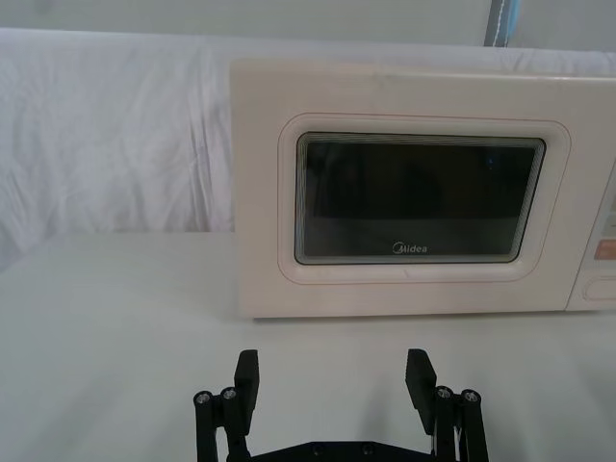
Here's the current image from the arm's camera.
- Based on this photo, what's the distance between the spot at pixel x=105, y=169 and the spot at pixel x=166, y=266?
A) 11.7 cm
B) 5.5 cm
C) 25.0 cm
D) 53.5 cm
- C
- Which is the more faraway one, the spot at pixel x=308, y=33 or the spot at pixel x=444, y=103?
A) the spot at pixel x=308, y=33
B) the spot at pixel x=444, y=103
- A
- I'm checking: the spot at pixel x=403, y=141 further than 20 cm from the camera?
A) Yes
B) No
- A
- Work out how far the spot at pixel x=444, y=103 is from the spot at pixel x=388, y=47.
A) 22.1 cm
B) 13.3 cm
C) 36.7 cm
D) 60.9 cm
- C
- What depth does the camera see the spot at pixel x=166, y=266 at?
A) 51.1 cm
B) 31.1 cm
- A
